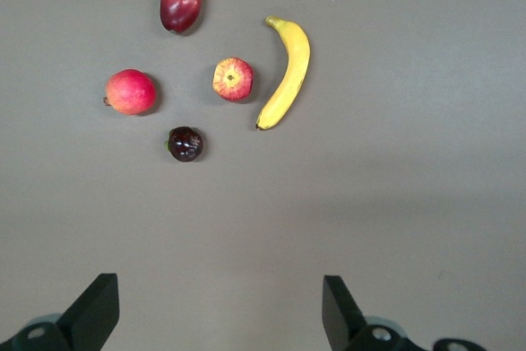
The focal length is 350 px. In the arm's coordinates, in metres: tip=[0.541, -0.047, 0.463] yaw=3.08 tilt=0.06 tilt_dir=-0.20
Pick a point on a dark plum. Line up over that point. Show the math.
Dark plum: at (184, 144)
Spot straight below the gripper: (251, 175)
Error right in the image ≈ -0.109 m
Error up in the image ≈ 0.059 m
Image right, in the arm's axes = (cos(yaw), sin(yaw)) = (cos(3.08), sin(3.08)) = (-0.998, 0.062)
Image up, in the arm's axes = (-sin(yaw), cos(yaw)) = (-0.062, -0.998)
Move = error right * image right + error up * image up = -0.109 * (-0.998, 0.062) + 0.059 * (-0.062, -0.998) = (0.105, -0.066) m
Goal = tip + move = (0.541, -0.047) + (0.105, -0.066) = (0.646, -0.113) m
Distance to move = sqrt(0.105^2 + (-0.066)^2) = 0.124 m
Lined up before the move (within 0.02 m)? 0.124 >= 0.02, so no
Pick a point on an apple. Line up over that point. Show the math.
Apple: at (234, 73)
Spot straight below the gripper: (251, 175)
Error right in the image ≈ -0.022 m
Error up in the image ≈ 0.171 m
Image right, in the arm's axes = (cos(yaw), sin(yaw)) = (cos(3.08), sin(3.08)) = (-0.998, 0.062)
Image up, in the arm's axes = (-sin(yaw), cos(yaw)) = (-0.062, -0.998)
Move = error right * image right + error up * image up = -0.022 * (-0.998, 0.062) + 0.171 * (-0.062, -0.998) = (0.011, -0.172) m
Goal = tip + move = (0.541, -0.047) + (0.011, -0.172) = (0.552, -0.219) m
Distance to move = sqrt(0.011^2 + (-0.172)^2) = 0.172 m
Lined up before the move (within 0.02 m)? 0.172 >= 0.02, so no
